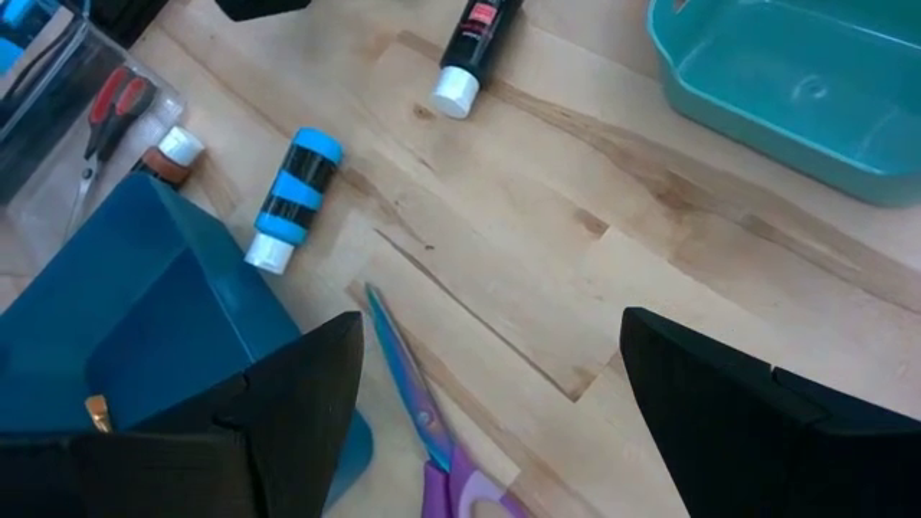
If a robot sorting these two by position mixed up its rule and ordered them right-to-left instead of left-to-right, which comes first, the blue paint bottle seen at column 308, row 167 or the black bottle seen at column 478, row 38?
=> the black bottle
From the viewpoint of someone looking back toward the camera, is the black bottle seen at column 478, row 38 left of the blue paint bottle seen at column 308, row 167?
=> yes
